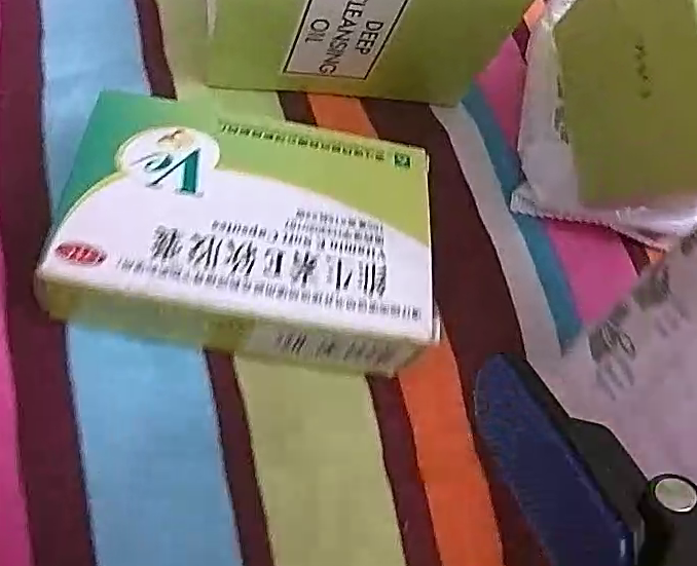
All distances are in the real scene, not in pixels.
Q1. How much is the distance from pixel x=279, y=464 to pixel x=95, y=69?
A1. ~121 millimeters

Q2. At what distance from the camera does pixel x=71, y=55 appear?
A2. ~164 millimeters

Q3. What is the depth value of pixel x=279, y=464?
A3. ~140 millimeters

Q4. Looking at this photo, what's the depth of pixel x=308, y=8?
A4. ~145 millimeters

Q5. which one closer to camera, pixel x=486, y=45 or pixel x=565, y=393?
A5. pixel x=565, y=393

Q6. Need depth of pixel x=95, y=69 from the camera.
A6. ~164 millimeters

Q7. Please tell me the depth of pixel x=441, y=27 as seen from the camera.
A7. ~158 millimeters

